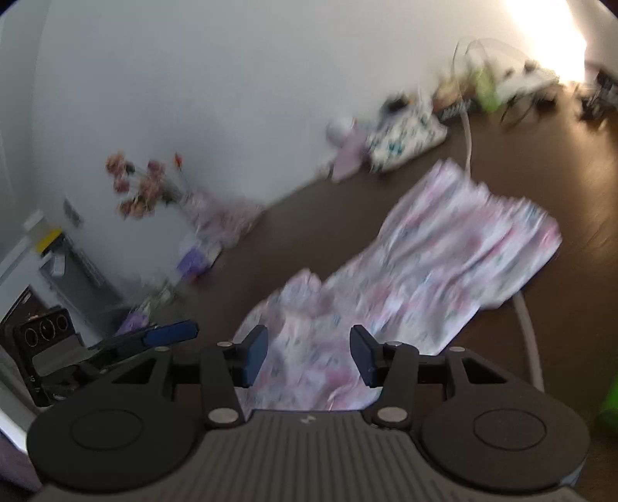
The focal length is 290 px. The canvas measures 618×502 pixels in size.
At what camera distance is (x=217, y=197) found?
106.6 cm

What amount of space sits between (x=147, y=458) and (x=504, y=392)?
0.082 m

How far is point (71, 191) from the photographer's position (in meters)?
1.579

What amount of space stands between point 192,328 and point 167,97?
95.1 cm

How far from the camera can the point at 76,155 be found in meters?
1.249

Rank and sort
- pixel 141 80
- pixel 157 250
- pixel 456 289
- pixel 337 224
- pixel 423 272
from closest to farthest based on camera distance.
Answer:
pixel 456 289
pixel 423 272
pixel 337 224
pixel 141 80
pixel 157 250

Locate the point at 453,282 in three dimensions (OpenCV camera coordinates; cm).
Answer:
(11.0, 1.6, 20.2)

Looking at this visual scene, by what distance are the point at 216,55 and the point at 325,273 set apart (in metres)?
0.767

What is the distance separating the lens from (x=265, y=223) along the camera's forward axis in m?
0.835

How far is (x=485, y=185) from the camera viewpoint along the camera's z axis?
0.292m

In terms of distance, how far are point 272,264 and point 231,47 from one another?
2.166ft

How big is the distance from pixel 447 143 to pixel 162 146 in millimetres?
1021

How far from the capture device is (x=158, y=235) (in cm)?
145.9

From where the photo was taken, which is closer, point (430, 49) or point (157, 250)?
point (430, 49)

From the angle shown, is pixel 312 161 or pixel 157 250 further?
pixel 157 250

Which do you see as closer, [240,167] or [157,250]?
[240,167]

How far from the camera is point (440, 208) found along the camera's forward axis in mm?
236

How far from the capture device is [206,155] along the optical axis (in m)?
0.949

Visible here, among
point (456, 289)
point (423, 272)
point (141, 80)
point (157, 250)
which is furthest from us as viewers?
point (157, 250)

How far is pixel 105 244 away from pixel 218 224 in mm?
1637

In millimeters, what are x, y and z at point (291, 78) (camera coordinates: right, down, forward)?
(-49, -502, 679)

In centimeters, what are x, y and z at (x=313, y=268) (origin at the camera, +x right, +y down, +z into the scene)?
(0.6, 1.2, 41.9)

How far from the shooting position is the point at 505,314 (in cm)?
16.9
